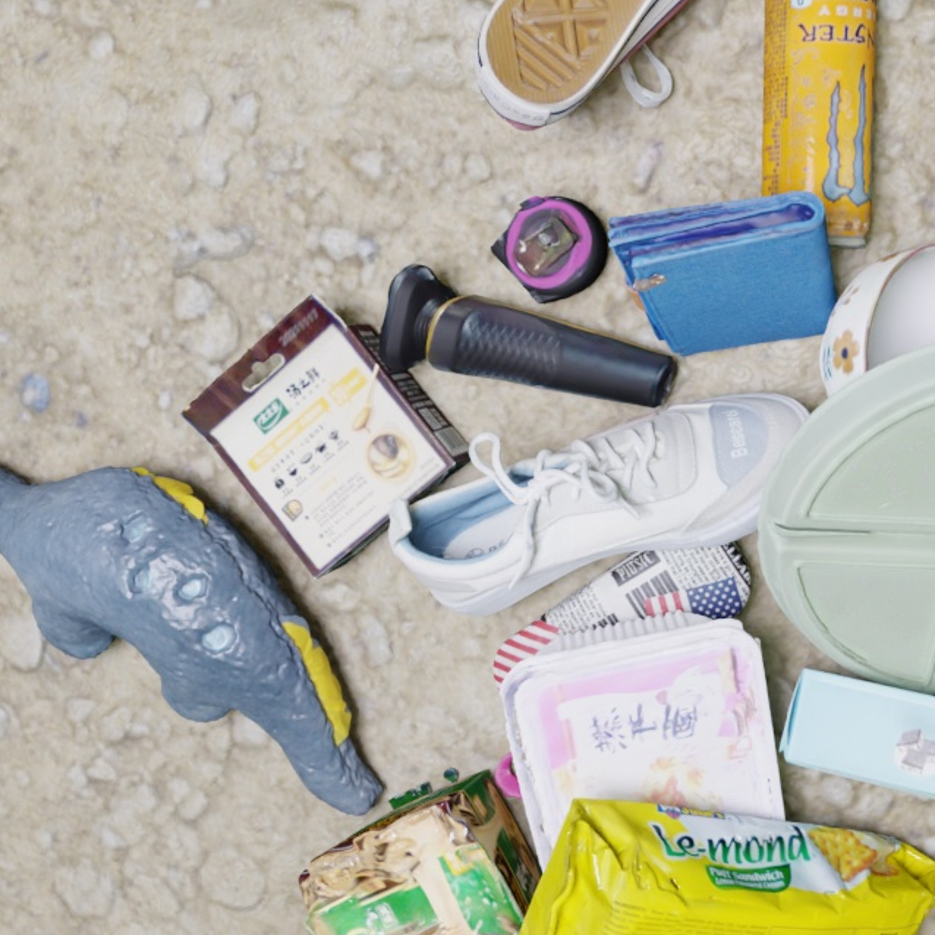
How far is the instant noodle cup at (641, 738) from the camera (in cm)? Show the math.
Opposite edges: (510, 758), (771, 708)
Actual size across the line of sight ~ 14.5 cm
Size in the image = sqrt((771 - 510)**2 + (758 - 708)**2) = 266 px
Focal length ~ 1340 px
Depth = focal length * actual size / size in the image = 1340 * 14.5 / 266 = 73.0 cm
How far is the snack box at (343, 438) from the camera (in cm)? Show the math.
Opposite edges: (246, 351), (387, 524)
Actual size across the line of sight ~ 13.0 cm
Size in the image = sqrt((387 - 246)**2 + (524 - 351)**2) = 223 px
Depth = focal length * actual size / size in the image = 1340 * 13.0 / 223 = 78.1 cm
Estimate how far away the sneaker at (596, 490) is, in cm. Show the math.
Opposite edges: (387, 541), (808, 414)
Actual size across the line of sight ~ 23.6 cm
Size in the image = sqrt((808 - 387)**2 + (541 - 414)**2) = 440 px
Depth = focal length * actual size / size in the image = 1340 * 23.6 / 440 = 71.9 cm
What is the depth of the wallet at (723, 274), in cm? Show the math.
Opposite edges: (625, 281), (830, 251)
Actual size across the line of sight ~ 10.7 cm
Size in the image = sqrt((830 - 625)**2 + (281 - 251)**2) = 207 px
Depth = focal length * actual size / size in the image = 1340 * 10.7 / 207 = 69.3 cm
